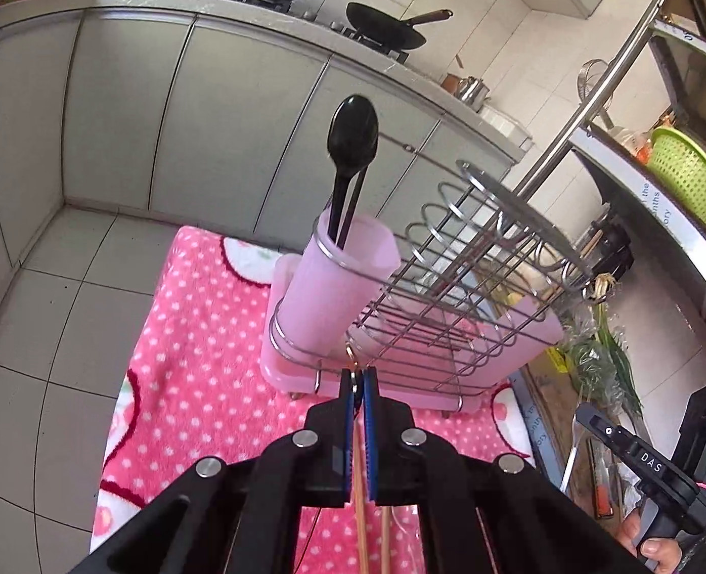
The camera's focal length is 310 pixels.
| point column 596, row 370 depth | 0.453 m |
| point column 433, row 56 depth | 1.133 m |
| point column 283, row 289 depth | 0.333 m |
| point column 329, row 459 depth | 0.072 m |
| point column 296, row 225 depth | 1.098 m |
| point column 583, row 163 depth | 0.501 m |
